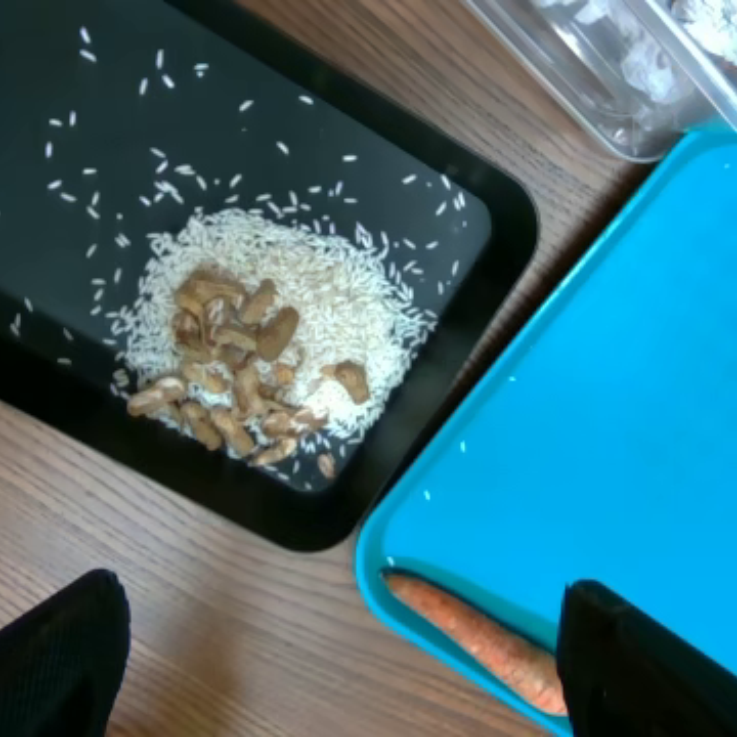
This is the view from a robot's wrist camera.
- Which side of the image has the carrot in it, left or right?
- right
- To centre the carrot, which direction would be counterproductive to pan, left or right?
- left
